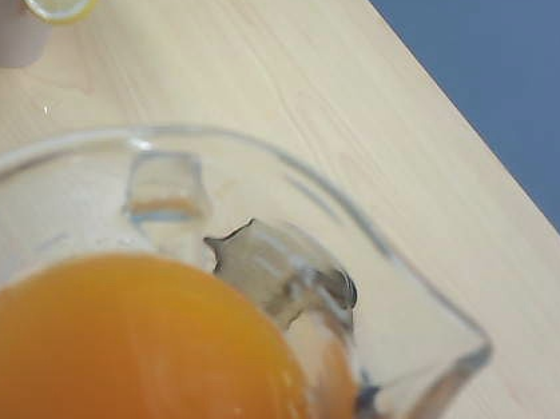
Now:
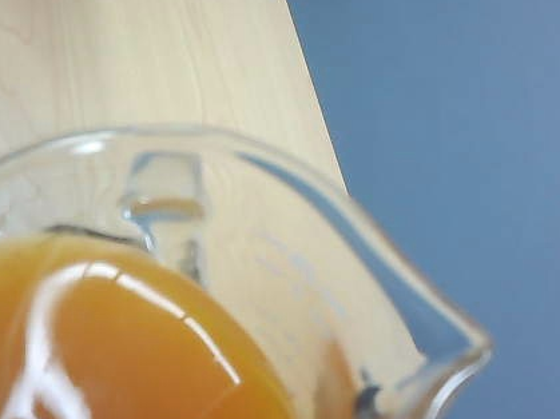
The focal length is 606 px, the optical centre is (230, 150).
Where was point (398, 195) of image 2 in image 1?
[518, 101]
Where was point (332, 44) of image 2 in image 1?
out of view
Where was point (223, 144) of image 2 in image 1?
[309, 116]
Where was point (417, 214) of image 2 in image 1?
[546, 113]
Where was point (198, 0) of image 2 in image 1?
out of view
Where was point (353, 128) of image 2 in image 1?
[444, 51]
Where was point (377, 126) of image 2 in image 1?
[468, 39]
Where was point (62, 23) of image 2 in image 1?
[114, 61]
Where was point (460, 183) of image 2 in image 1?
out of view
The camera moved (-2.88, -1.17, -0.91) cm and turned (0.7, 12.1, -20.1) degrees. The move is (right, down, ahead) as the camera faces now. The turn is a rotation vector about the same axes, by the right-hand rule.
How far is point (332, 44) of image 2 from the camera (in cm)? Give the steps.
Match in image 1: out of view, so can't triangulate
Depth ≈ 69.1 cm
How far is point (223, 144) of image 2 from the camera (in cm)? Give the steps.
Match in image 1: (309, 116)
Lens distortion: small
Without the rotation = (309, 116) rotated by (-0.7, -12.1, 20.1) degrees = (189, 130)
Parallax in x = 189 - 223 = -34 px
Pixels from centre = 189 - 230 = -41 px
Depth = (focal length * move right - pixels from centre * move ahead) / parallax = (606 * (-2.88) - (-41) * (-0.91)) / (-34) = (-1745.28 - 37.31) / (-34) = -1782.59 / (-34) = 52.4 cm
